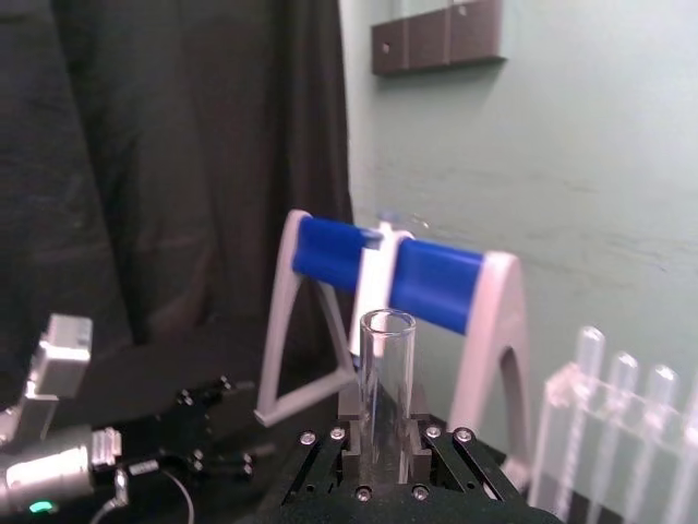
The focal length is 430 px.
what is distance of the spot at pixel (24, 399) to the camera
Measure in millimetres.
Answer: 282 millimetres.
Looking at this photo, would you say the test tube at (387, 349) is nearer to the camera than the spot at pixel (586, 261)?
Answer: Yep.
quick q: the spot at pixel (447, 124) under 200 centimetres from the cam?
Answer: Yep.
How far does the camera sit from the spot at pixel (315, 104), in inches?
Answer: 34.4 inches.
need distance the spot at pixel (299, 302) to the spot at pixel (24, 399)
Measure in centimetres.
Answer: 75.9 centimetres.
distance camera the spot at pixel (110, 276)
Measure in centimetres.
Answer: 72.7 centimetres.
